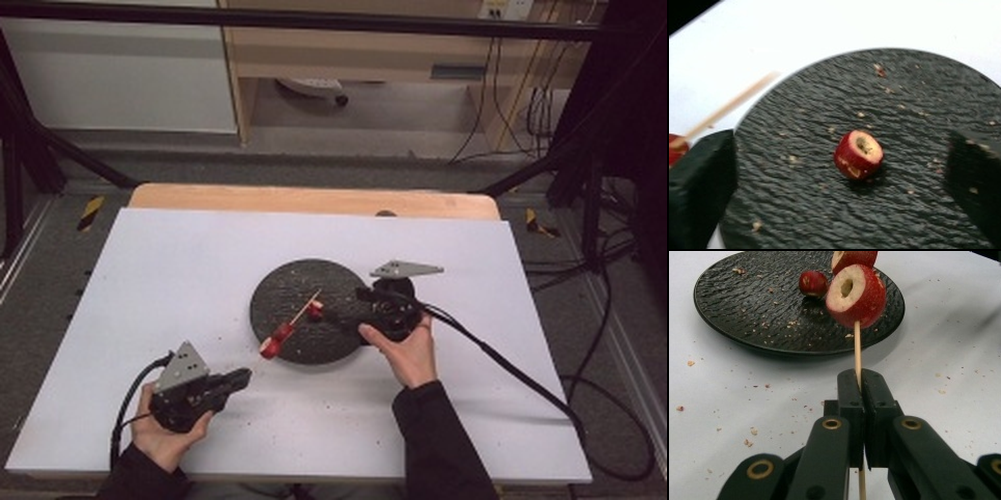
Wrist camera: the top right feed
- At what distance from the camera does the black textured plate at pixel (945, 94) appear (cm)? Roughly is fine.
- About 21 cm.
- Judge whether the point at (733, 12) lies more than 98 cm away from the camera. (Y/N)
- N
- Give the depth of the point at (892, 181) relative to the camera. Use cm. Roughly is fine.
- About 19 cm.
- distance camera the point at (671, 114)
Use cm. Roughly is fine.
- Looks like 31 cm.
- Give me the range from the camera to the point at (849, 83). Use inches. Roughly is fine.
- About 10 in from the camera.
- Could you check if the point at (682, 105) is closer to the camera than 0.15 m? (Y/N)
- N
